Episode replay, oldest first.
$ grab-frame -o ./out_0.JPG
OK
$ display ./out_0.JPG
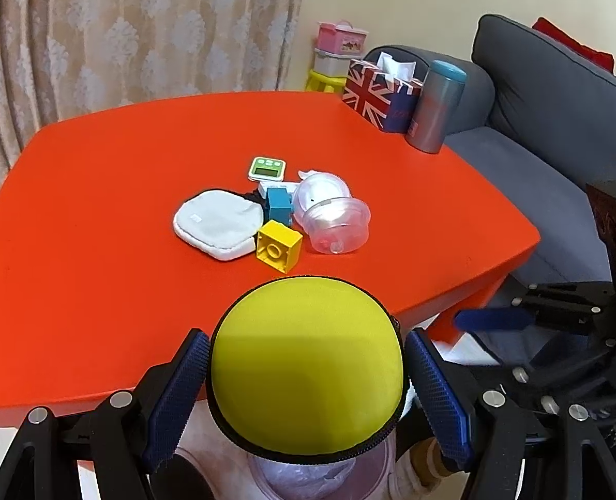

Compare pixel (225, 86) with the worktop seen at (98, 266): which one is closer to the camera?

the worktop seen at (98, 266)

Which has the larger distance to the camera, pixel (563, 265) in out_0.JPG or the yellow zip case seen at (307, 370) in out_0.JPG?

pixel (563, 265) in out_0.JPG

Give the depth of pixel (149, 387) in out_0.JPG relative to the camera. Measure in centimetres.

7.8 centimetres

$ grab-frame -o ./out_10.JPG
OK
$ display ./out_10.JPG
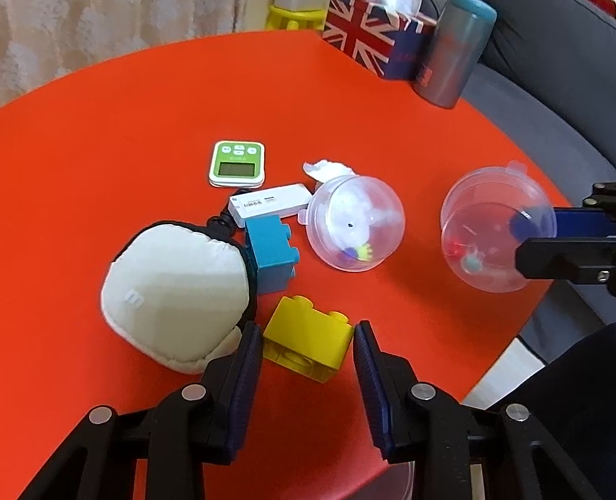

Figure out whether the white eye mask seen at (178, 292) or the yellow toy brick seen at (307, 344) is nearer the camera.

the yellow toy brick

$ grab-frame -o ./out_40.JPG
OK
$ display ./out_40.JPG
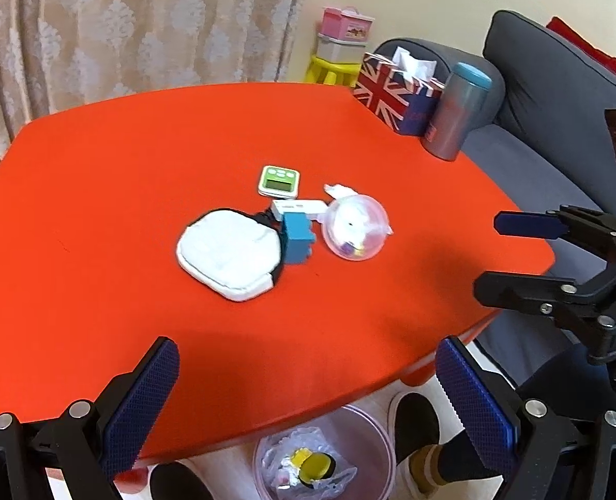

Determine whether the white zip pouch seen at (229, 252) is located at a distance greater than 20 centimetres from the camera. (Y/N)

Y

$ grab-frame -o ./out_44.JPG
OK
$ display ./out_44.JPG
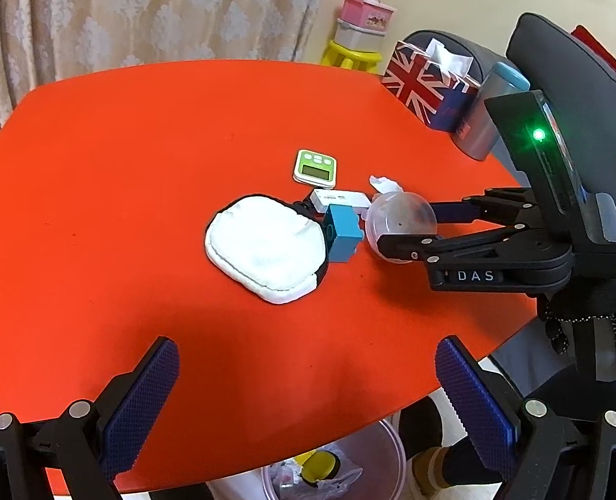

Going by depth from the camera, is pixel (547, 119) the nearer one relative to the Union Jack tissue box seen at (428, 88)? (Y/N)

Y

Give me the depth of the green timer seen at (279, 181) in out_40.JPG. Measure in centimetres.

33.0 centimetres

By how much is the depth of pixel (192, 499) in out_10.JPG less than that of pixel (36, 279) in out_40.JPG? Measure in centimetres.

15.5 centimetres

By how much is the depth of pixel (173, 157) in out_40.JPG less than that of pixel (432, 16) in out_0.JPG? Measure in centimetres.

81.2 centimetres

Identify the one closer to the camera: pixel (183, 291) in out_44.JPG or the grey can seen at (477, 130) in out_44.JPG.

pixel (183, 291) in out_44.JPG

